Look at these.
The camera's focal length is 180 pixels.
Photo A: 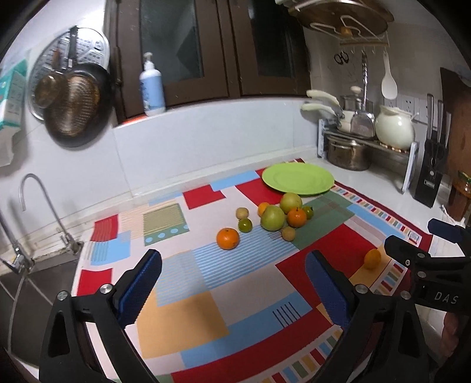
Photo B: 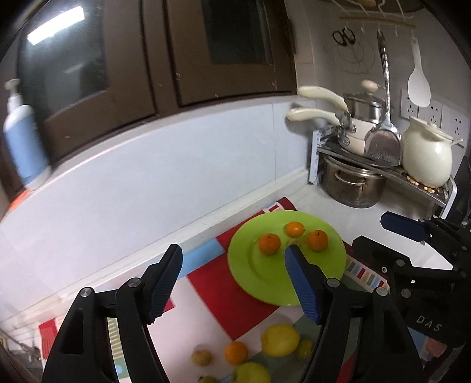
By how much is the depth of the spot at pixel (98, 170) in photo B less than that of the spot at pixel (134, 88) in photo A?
19.5cm

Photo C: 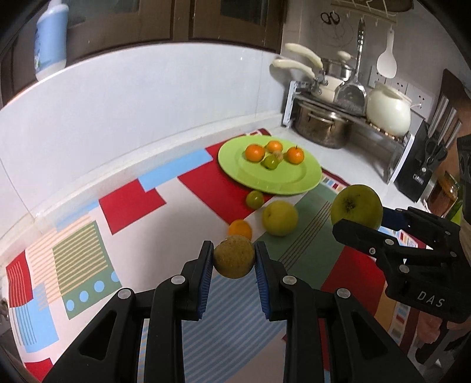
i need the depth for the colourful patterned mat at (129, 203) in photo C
26.9cm

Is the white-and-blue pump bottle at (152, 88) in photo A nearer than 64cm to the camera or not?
yes

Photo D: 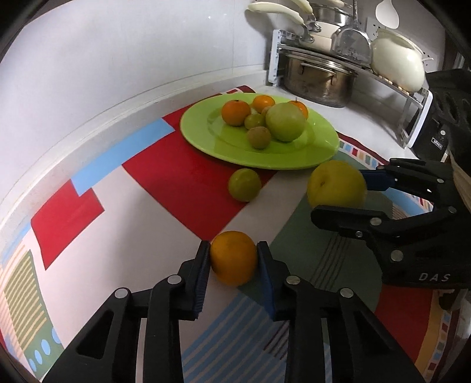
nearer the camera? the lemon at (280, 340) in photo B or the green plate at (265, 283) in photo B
the lemon

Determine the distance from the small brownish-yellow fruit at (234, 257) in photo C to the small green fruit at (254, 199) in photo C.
17.5cm

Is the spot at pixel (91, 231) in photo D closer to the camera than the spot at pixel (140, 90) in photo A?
yes

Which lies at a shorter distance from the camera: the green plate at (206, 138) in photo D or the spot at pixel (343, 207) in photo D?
the spot at pixel (343, 207) in photo D

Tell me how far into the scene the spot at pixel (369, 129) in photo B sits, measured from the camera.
29.7cm

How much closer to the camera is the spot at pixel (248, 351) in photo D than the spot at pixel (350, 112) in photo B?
24.4cm

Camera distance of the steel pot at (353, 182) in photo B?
32.4cm

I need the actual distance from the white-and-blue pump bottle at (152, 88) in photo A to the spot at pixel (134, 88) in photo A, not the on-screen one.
8.1cm

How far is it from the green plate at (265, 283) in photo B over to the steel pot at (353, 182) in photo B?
27.2cm

